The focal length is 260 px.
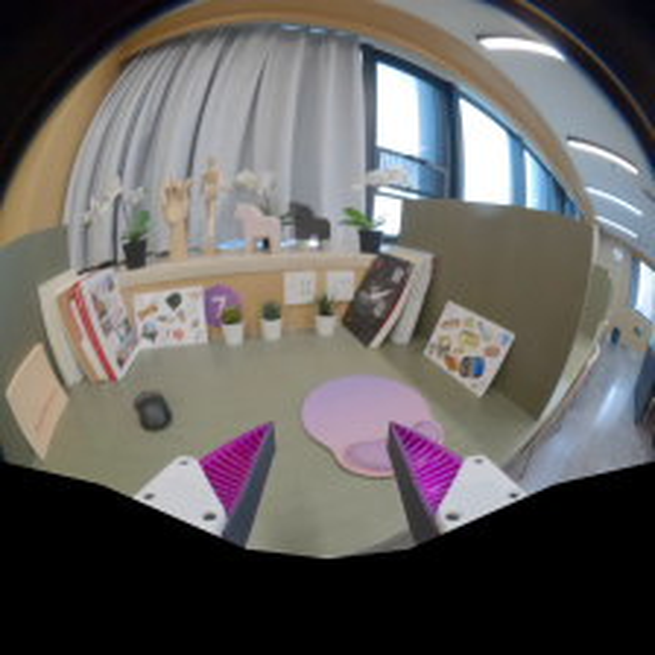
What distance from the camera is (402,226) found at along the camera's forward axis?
2.382 feet

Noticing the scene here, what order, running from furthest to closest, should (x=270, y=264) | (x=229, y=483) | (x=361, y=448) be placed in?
(x=270, y=264) > (x=361, y=448) > (x=229, y=483)

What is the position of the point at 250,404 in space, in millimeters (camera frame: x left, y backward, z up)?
(141, -434, -142)

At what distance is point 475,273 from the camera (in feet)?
1.65

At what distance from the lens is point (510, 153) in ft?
4.62

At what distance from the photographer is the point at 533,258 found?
35.4 cm

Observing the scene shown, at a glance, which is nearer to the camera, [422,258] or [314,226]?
[422,258]

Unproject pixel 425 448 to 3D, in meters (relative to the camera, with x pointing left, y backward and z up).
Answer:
(-0.050, -0.114, -0.063)

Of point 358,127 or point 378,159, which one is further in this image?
point 378,159

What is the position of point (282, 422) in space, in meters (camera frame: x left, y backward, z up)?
(0.076, -0.399, -0.159)

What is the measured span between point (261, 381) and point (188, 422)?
176mm

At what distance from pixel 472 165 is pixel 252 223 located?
173.0 centimetres

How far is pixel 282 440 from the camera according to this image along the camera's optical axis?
0.36 metres

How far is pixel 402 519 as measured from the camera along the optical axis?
23.7cm

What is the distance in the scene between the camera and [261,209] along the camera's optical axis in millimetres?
864

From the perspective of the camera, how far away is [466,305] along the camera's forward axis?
54.3cm

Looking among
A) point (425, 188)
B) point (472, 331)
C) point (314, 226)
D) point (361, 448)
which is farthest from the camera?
point (425, 188)

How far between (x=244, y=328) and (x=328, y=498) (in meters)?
0.53

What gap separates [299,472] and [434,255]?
0.59 metres

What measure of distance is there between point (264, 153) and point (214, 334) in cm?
76.7

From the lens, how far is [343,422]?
0.40 metres

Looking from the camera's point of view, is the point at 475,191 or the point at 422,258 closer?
the point at 422,258

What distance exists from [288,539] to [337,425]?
210 millimetres
